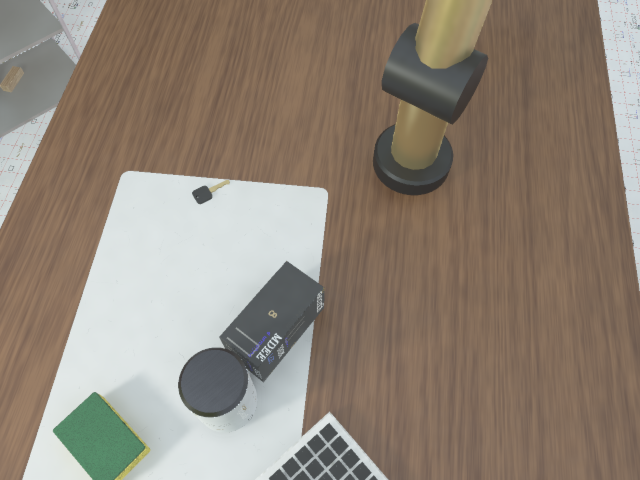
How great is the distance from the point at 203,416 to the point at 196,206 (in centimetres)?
33.9

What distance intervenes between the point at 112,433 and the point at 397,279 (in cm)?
40.3

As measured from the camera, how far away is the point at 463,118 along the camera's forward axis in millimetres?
887

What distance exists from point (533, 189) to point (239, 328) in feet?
1.60

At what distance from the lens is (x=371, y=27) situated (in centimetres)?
98.3

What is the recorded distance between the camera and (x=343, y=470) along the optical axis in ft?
2.05

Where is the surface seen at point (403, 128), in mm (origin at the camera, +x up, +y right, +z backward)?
(150, 112, -738)

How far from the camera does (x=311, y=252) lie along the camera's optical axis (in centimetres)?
77.3

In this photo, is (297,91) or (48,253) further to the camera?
(297,91)

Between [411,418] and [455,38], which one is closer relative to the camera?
[455,38]

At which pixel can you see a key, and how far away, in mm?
(207, 192), 814 mm

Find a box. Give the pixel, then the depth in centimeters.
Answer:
(274, 320), 65.0 centimeters

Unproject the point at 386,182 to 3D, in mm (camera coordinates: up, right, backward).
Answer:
(85, 98, -813)

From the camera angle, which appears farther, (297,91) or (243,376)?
(297,91)

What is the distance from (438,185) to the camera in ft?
2.66

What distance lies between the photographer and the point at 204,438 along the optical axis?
657 millimetres

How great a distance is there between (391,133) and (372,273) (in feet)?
0.72

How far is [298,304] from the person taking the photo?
0.66 metres

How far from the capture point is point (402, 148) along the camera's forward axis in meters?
0.77
